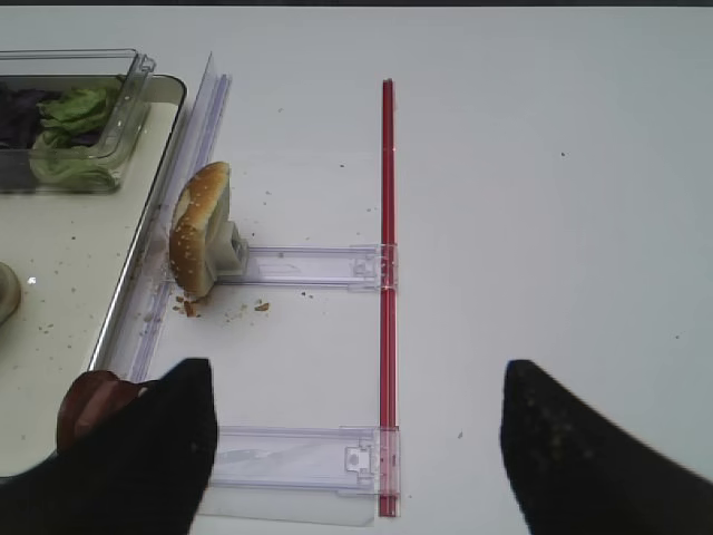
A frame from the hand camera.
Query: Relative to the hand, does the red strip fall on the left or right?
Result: Right, no doubt.
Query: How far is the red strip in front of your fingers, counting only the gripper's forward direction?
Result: 14.0 cm from the fingertips.
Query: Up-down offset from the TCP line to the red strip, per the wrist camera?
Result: Shift 17.4 cm down to line up.
